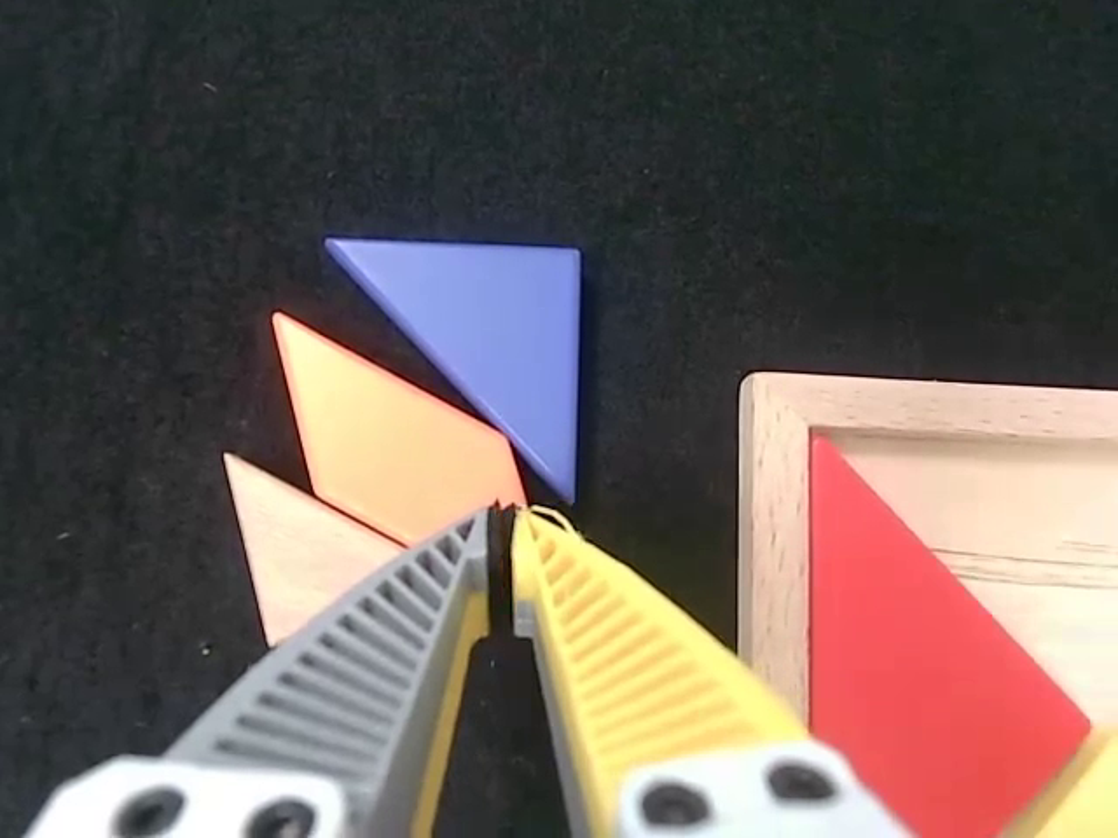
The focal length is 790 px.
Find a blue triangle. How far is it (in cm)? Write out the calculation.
Location: (491, 309)
Edges: (445, 373), (576, 249)
Size in the image = sqrt((576 - 445)^2 + (373 - 249)^2) = 180 px
True size ≈ 3.3 cm
Depth = focal length * true size / size in the image = 790 * 3.3 / 180 = 14.5 cm
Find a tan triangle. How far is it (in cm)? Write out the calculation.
Location: (308, 554)
Edges: (257, 605), (315, 499)
Size in the image = sqrt((315 - 257)^2 + (605 - 499)^2) = 121 px
True size ≈ 2.0 cm
Depth = focal length * true size / size in the image = 790 * 2.0 / 121 = 13.1 cm
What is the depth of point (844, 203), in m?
0.162
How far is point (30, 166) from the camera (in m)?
0.156
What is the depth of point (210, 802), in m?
0.066
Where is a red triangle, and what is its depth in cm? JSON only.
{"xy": [949, 720], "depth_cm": 13.3}
